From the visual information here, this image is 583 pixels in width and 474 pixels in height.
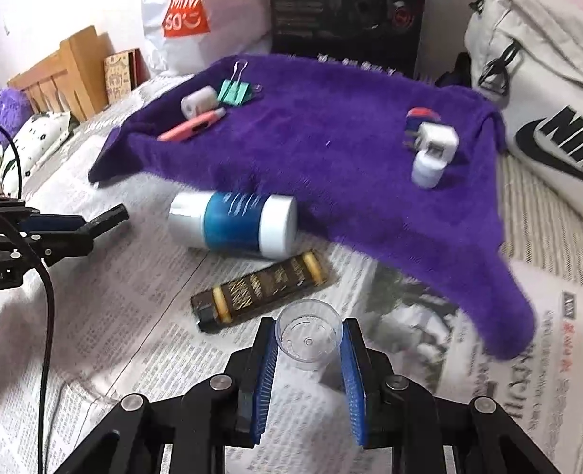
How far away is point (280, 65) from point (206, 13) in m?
0.133

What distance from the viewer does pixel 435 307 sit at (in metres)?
0.150

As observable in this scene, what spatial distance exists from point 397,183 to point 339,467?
0.623 ft

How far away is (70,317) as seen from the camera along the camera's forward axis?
0.519ft

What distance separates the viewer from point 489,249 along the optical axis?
0.126m

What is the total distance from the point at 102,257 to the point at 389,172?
0.765 feet

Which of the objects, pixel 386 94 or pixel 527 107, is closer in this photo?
pixel 527 107

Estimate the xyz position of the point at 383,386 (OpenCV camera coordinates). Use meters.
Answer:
(0.025, 0.041, 0.071)

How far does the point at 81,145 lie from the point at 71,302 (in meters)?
0.268

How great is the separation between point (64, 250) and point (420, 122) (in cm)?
30.8

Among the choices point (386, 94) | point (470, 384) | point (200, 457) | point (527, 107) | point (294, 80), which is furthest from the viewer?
point (294, 80)

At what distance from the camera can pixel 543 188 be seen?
0.691 ft

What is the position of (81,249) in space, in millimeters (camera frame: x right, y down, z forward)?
(-153, 7, 172)

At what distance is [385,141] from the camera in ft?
0.799

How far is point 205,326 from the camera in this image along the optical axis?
0.487 feet

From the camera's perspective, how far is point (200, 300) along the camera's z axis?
155 mm

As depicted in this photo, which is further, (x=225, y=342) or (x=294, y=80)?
(x=294, y=80)

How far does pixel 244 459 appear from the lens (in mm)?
107

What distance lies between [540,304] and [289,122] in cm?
26.3

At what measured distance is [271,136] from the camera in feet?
0.842

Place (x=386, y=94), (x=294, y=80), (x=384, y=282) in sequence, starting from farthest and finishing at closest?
(x=294, y=80), (x=386, y=94), (x=384, y=282)

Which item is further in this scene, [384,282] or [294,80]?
[294,80]

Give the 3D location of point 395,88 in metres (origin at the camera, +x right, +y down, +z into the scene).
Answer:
(0.109, -0.161, 0.271)
